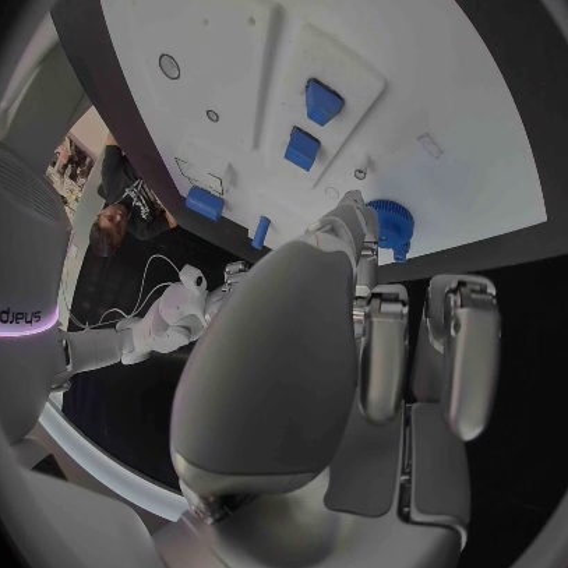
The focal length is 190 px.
- range to the surface at (260,228): 257 mm
- depth to the surface at (413,237): 178 mm
- depth to the surface at (170,151): 216 mm
- the surface at (388,73) distance to camera: 64 mm
- the surface at (260,159) / the surface at (415,80) distance: 151 mm
- the surface at (359,92) observed depth: 77 mm
- the surface at (260,159) depth value: 176 mm
